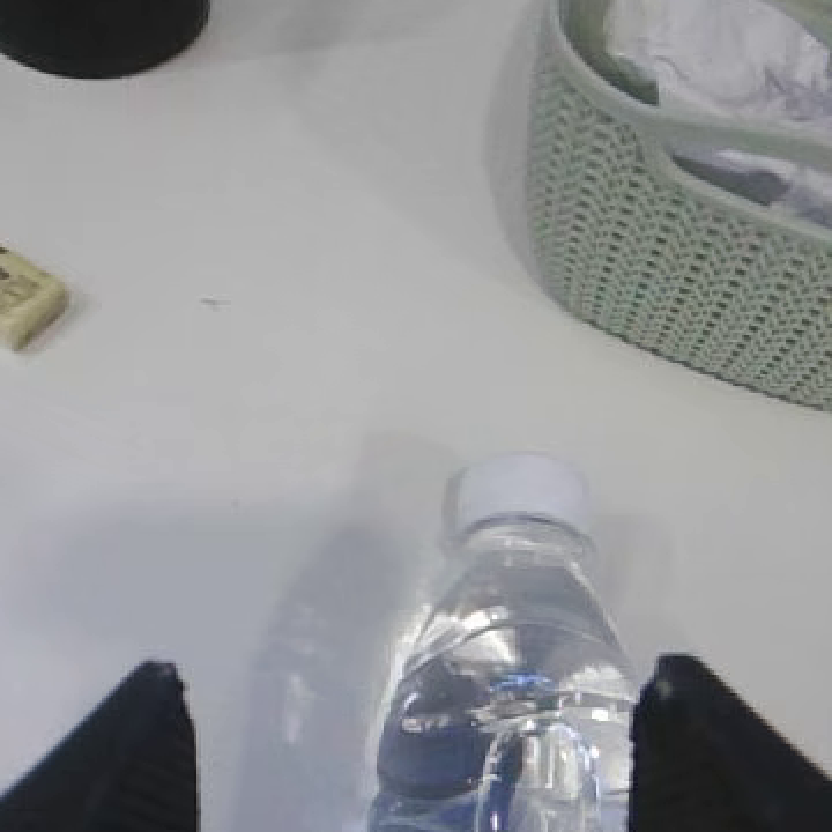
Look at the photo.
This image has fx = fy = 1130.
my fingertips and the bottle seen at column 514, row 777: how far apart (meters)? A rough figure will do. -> The bottle seen at column 514, row 777 is 0.10m away.
